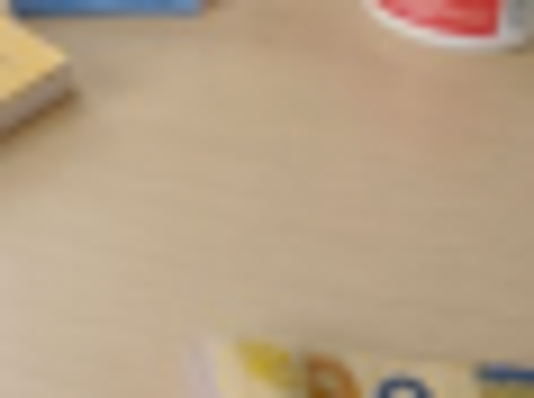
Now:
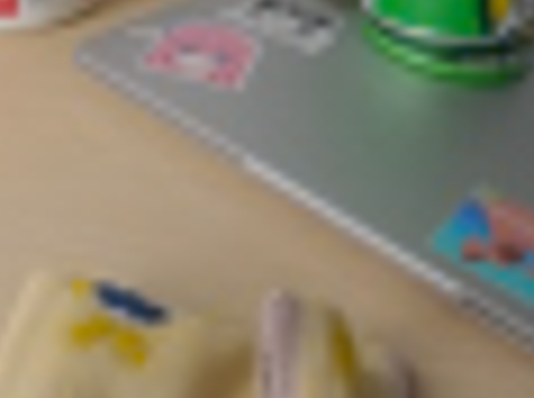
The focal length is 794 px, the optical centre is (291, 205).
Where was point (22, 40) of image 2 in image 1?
[495, 64]
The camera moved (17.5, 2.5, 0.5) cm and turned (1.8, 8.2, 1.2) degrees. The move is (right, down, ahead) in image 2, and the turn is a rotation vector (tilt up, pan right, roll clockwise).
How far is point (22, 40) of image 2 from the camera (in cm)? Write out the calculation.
Match in image 1: (495, 64)
Lens distortion: too large to triangulate
Estimated depth ~ 37.0 cm
